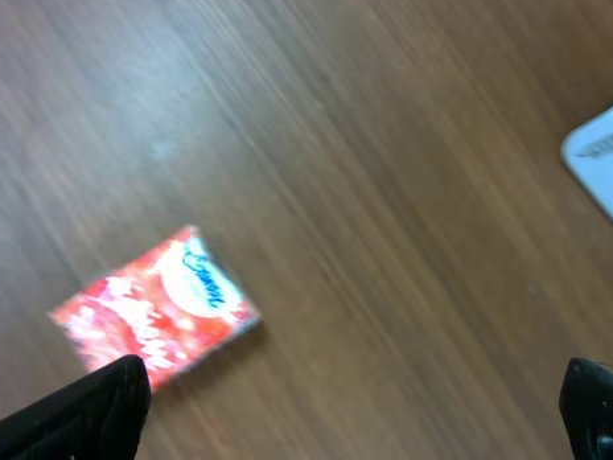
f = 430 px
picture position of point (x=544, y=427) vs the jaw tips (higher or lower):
Lower
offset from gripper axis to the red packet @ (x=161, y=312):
Left by 3.2 inches, then down by 1.5 inches
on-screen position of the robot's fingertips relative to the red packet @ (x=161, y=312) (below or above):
Below
